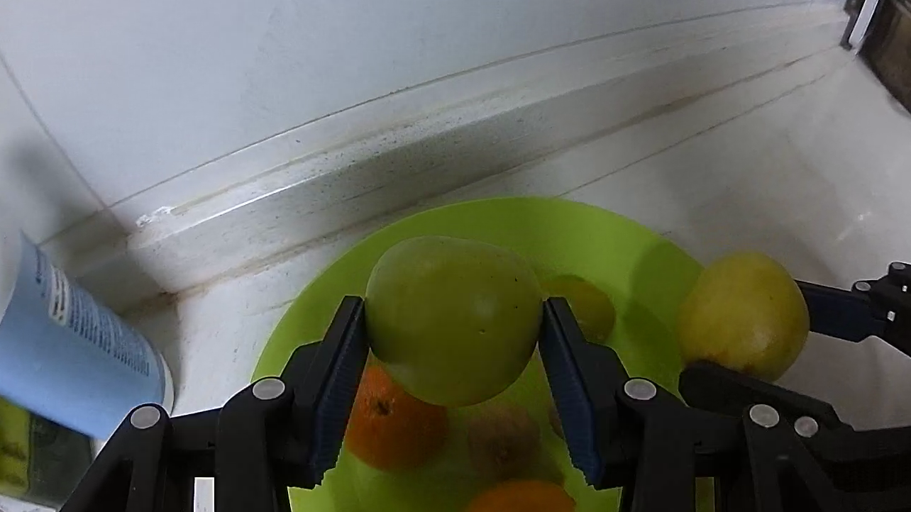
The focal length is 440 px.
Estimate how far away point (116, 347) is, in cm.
12.9
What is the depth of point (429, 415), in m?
0.136
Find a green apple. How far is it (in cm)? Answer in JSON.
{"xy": [453, 330], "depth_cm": 9.5}
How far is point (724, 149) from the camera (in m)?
0.257
